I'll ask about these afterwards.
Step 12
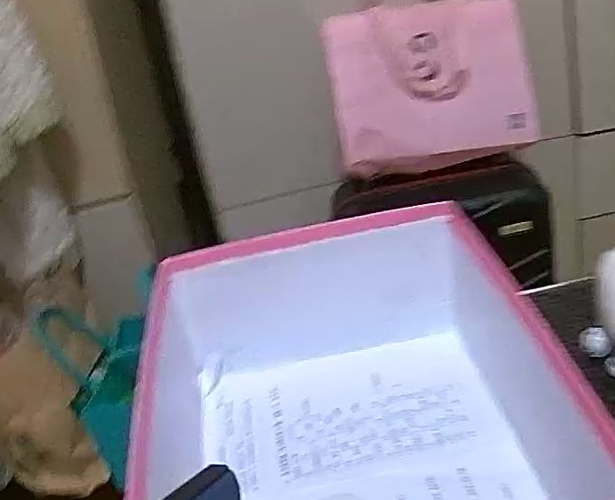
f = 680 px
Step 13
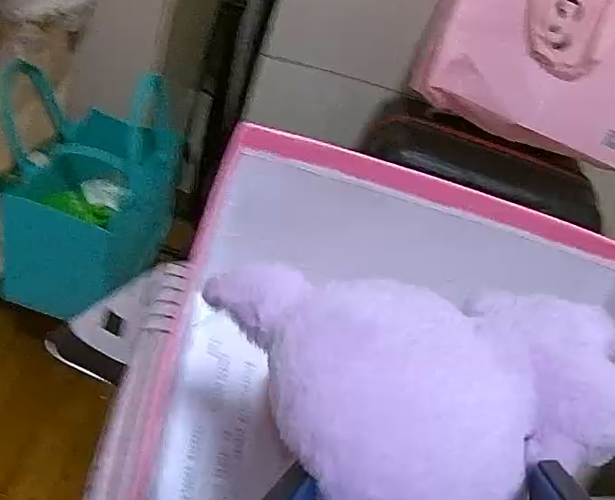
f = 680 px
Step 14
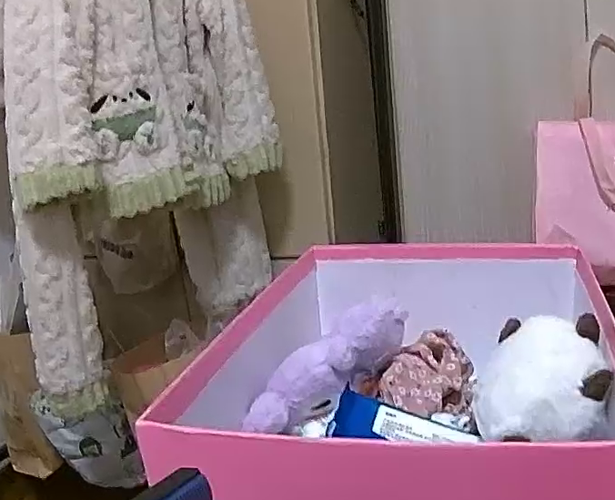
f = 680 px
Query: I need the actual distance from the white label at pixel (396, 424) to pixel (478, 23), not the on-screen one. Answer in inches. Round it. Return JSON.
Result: {"result_in": 38}
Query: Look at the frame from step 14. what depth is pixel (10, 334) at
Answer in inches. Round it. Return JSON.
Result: {"result_in": 54}
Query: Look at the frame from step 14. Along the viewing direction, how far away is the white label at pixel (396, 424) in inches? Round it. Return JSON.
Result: {"result_in": 14}
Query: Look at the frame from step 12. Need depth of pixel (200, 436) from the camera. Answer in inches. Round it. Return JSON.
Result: {"result_in": 17}
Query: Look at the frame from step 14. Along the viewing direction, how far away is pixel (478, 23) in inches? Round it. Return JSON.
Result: {"result_in": 44}
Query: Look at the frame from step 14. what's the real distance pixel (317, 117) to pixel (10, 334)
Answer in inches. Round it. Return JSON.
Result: {"result_in": 31}
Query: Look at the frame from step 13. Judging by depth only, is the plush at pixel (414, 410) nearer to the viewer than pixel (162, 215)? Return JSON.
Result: {"result": true}
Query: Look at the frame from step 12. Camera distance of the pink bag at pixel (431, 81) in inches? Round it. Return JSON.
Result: {"result_in": 41}
